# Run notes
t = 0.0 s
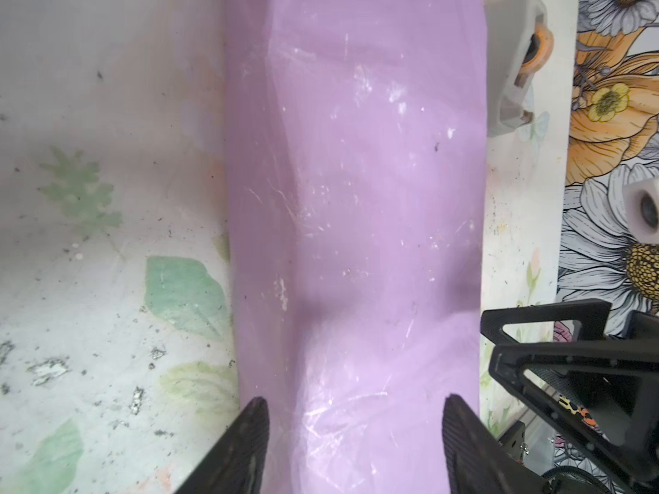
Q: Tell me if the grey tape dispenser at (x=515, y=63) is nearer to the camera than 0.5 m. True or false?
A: true
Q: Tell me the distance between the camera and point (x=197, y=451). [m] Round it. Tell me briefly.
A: Around 0.17 m.
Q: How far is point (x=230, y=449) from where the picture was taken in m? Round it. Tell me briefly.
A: 0.08 m, roughly.
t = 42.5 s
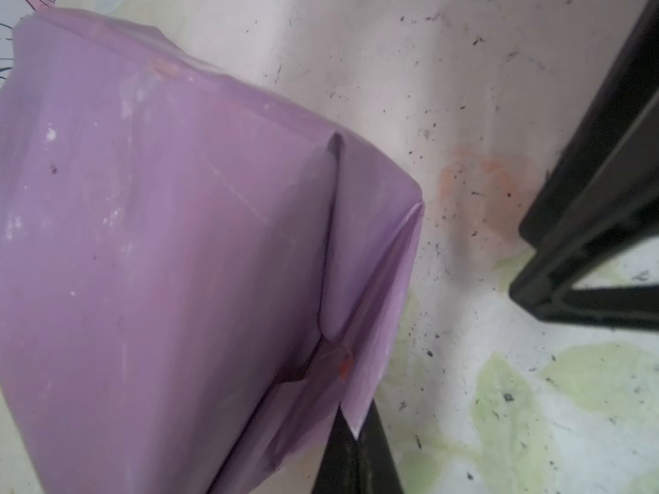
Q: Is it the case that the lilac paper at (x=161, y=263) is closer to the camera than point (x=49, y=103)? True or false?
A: true
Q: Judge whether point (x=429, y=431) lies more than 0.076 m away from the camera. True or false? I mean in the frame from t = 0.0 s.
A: true
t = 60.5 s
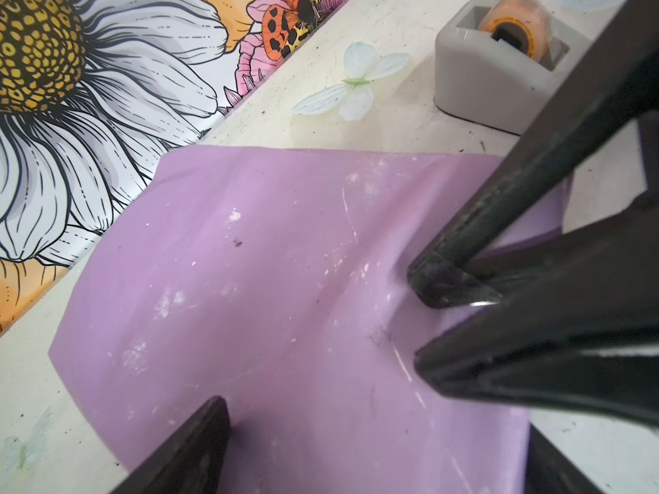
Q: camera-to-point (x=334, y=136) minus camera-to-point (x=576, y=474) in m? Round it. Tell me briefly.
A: 0.20 m.
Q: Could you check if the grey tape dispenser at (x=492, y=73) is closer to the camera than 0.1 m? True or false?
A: false
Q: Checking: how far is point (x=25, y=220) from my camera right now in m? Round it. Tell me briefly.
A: 0.32 m or so.
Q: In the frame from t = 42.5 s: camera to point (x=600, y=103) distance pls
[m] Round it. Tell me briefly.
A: 0.07 m, roughly.
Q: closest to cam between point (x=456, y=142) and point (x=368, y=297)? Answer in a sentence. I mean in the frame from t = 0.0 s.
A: That would be point (x=368, y=297).
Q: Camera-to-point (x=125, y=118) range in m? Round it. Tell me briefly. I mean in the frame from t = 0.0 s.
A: Maybe 0.14 m.
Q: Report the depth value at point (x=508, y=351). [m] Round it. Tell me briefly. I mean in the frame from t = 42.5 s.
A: Looks like 0.12 m.
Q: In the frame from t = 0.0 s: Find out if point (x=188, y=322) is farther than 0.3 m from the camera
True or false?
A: false
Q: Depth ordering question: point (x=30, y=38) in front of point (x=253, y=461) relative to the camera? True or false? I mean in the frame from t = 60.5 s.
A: false
